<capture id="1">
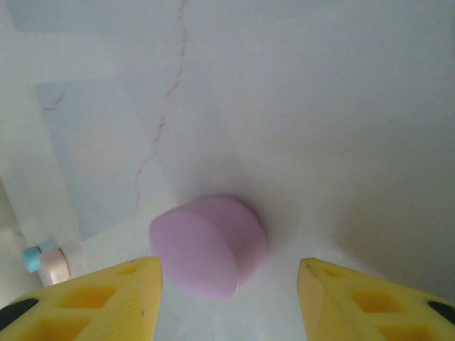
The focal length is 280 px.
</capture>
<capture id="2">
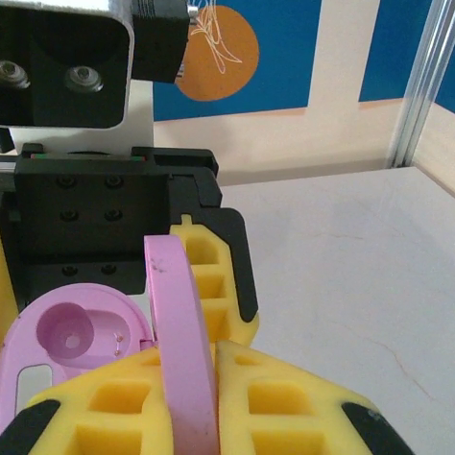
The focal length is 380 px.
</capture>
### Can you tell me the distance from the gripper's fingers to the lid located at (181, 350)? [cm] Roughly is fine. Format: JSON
{"answer_cm": 3}

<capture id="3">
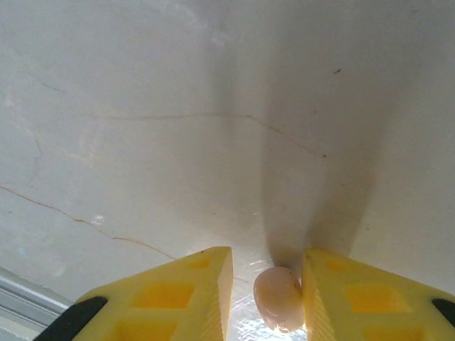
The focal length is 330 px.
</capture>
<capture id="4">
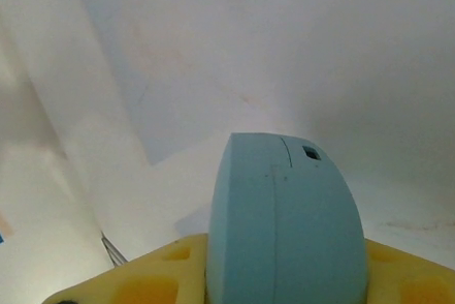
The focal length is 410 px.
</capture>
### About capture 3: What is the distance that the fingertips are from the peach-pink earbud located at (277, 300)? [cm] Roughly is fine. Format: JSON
{"answer_cm": 1}

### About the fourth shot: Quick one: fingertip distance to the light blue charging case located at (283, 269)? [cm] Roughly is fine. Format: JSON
{"answer_cm": 3}

